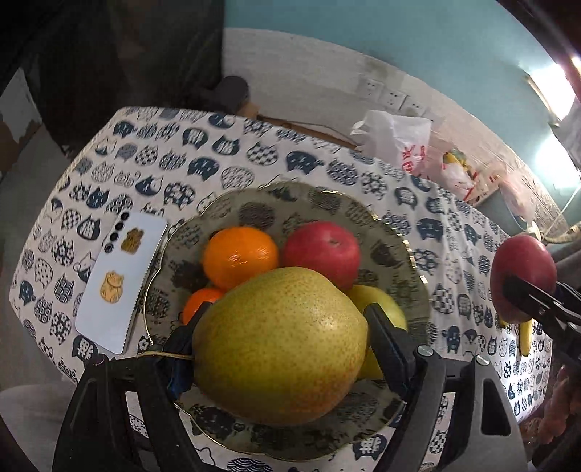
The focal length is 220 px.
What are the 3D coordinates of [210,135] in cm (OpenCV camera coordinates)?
(-11.2, -15.6, 27.5)

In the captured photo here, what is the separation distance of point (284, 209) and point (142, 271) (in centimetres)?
17.2

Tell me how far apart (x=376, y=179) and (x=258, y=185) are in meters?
0.157

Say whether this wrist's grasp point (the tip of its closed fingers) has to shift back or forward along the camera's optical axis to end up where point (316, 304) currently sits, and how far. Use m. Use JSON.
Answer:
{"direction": "back", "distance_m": 0.048}

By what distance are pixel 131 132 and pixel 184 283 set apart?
27.9 cm

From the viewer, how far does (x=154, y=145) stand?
10.25 inches

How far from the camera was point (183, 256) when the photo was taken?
0.704 ft

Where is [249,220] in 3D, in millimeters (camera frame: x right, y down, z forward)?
(-43, -27, 243)

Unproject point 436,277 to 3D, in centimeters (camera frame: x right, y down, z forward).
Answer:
(17.4, 3.8, 22.0)

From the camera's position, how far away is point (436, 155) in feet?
2.055

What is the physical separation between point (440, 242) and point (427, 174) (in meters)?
0.588

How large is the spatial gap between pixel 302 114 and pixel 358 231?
28.91 inches

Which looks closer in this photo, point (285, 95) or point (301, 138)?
point (301, 138)

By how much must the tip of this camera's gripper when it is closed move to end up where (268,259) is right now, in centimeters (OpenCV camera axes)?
(-1.6, -2.4, 4.8)

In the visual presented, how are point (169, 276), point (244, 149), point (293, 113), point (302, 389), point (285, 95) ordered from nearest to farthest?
point (302, 389), point (169, 276), point (244, 149), point (285, 95), point (293, 113)

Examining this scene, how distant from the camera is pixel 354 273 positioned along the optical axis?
0.184m

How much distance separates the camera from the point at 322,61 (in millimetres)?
552

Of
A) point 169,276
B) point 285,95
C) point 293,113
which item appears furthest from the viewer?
point 293,113

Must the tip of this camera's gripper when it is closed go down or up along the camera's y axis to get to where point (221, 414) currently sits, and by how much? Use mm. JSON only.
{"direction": "down", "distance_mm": 110}

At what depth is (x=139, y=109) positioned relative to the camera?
27.7 centimetres

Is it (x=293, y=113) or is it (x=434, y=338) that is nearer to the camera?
(x=434, y=338)

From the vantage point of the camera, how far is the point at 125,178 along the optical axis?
9.38 inches

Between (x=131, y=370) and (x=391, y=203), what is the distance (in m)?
0.308

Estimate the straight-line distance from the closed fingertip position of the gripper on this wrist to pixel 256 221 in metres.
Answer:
0.134

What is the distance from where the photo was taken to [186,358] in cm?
7.4

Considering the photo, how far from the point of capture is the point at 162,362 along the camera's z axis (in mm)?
66

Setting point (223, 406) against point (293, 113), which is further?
point (293, 113)
